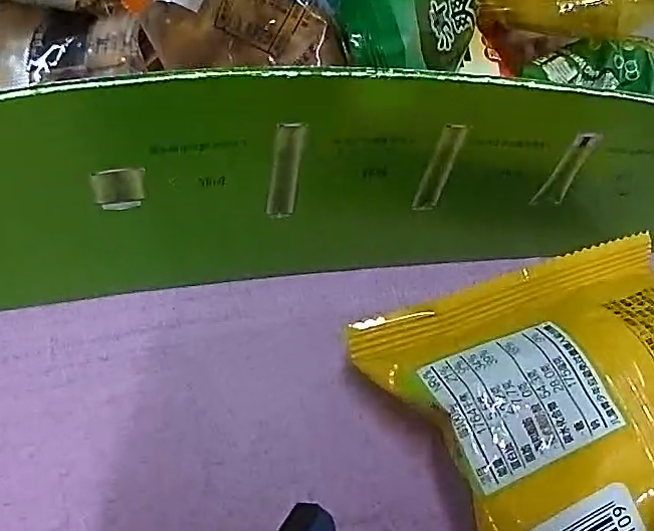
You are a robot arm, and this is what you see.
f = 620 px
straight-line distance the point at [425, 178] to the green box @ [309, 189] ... 0.029 m
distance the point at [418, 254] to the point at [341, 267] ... 0.022 m
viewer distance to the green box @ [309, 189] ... 0.147 m
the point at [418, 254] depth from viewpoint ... 0.176 m
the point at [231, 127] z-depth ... 0.127 m
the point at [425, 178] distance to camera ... 0.151 m
